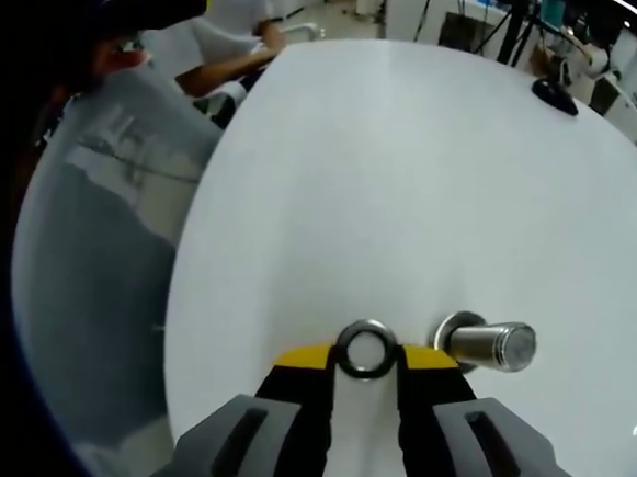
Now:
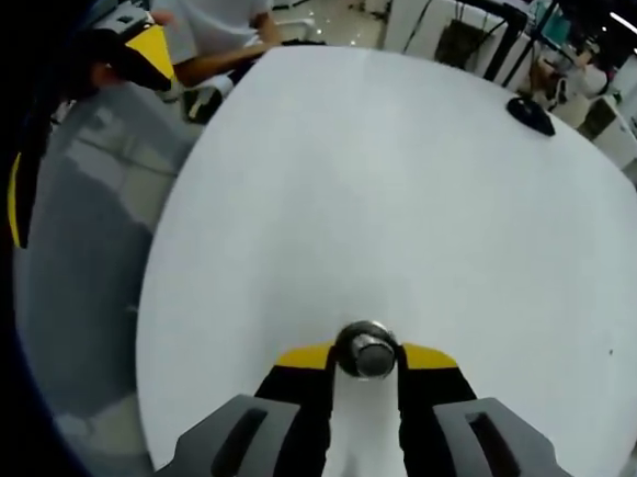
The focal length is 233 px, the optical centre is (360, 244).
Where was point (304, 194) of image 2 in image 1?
[358, 185]
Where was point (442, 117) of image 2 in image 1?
[478, 101]
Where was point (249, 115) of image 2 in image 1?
[274, 110]
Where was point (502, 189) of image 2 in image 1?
[550, 169]
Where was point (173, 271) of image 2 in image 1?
[202, 290]
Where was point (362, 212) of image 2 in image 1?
[428, 200]
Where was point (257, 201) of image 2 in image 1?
[301, 197]
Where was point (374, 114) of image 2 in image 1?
[413, 100]
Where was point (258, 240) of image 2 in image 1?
[309, 243]
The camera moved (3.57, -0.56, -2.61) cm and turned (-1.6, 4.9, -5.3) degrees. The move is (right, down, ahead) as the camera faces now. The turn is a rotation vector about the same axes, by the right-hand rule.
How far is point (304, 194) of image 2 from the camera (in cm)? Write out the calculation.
Match in image 1: (358, 185)
Lens distortion: small
Without the rotation = (358, 185) rotated by (1.6, -4.9, 5.3) degrees = (344, 177)
Shift in x = 344 - 304 = 40 px
Pixels from centre = 344 - 360 = -16 px
Depth = (focal length × move right - pixels from centre × move ahead) / shift = (233 × 3.57 - (-16) × (-2.61)) / 40 = (831.81 - 41.76) / 40 = 790.05 / 40 = 19.8 cm
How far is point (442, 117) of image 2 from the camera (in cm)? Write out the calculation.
Match in image 1: (478, 101)
Lens distortion: too large to triangulate
Depth by eye ≈ 24.5 cm
